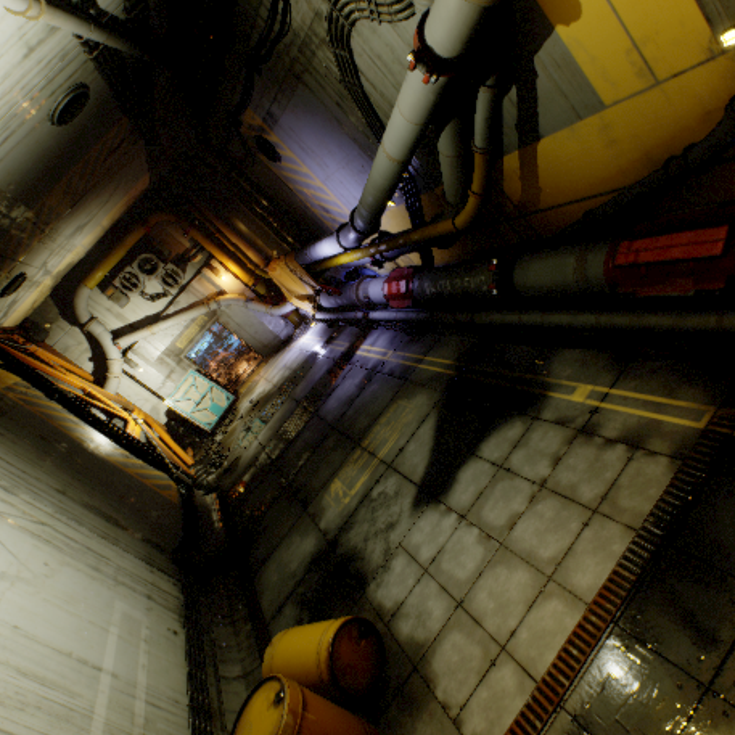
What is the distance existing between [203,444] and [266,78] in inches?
511

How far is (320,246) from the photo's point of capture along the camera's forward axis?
42.3ft

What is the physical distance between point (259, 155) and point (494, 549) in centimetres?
1224

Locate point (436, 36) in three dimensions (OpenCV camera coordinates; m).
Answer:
(0.65, -3.09, 4.86)

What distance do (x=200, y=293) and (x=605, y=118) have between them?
53.2ft

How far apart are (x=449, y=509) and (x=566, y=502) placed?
5.42 ft

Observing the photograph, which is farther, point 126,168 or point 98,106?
point 126,168

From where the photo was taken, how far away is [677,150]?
555cm

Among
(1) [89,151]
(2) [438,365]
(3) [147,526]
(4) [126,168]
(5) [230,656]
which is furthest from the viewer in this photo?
(4) [126,168]

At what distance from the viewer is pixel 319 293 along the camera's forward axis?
58.4 ft

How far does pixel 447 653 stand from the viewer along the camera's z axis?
4.92 metres

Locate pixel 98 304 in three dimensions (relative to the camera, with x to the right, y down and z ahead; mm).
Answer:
(-9486, -2192, 18500)

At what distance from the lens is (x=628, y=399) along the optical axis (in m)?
5.36

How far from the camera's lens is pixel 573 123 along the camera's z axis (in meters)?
6.20

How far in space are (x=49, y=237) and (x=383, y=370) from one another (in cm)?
910

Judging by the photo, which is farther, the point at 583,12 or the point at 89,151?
the point at 89,151

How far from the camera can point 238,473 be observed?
13654 mm

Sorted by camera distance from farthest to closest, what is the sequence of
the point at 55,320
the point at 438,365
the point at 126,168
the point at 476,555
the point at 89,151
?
the point at 55,320
the point at 126,168
the point at 89,151
the point at 438,365
the point at 476,555

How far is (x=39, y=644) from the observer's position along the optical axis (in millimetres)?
5227

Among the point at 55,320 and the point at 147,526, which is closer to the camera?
the point at 147,526

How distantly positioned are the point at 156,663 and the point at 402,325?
26.2ft

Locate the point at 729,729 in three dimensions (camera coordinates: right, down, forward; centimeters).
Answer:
(220, 220, 303)

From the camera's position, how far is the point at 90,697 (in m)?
5.06
